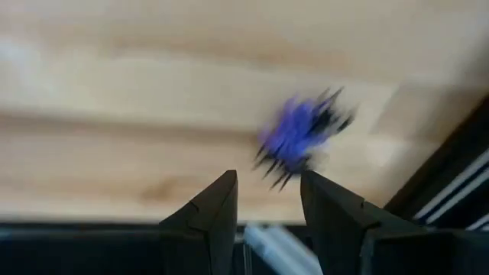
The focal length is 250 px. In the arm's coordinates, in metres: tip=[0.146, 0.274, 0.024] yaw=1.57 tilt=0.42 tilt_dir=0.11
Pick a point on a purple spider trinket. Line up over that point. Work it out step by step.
Purple spider trinket: at (300, 135)
Going straight down, the gripper lands at: (267, 134)
Gap right in the image ~ 0.018 m
Gap up in the image ~ 0.000 m
Image right, in the arm's axes = (cos(yaw), sin(yaw)) = (cos(1.57), sin(1.57)) = (0.001, 1.000)
Image up, in the arm's axes = (-sin(yaw), cos(yaw)) = (-1.000, 0.001)
Move = gap right * image right + gap up * image up = 0.018 * (0.001, 1.000) + 0.000 * (-1.000, 0.001) = (0.000, 0.018) m
New position = tip + move = (0.146, 0.274) + (0.000, 0.018) = (0.146, 0.292) m
Length of the move = sqrt(0.000**2 + 0.018**2) = 0.018 m
Lined up already (within 0.02 m)? 0.018 < 0.02, so yes
